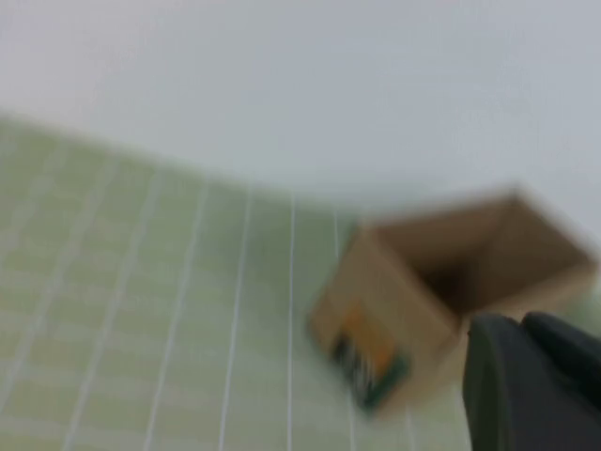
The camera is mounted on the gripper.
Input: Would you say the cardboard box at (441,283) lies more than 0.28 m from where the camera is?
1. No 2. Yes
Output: 2. Yes
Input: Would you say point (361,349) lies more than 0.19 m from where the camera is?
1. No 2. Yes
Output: 2. Yes
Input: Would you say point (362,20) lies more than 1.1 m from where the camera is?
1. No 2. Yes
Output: 1. No
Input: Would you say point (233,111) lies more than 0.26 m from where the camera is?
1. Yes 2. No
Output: 1. Yes
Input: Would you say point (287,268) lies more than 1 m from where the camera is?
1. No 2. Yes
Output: 1. No
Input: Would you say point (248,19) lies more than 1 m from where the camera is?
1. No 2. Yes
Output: 1. No
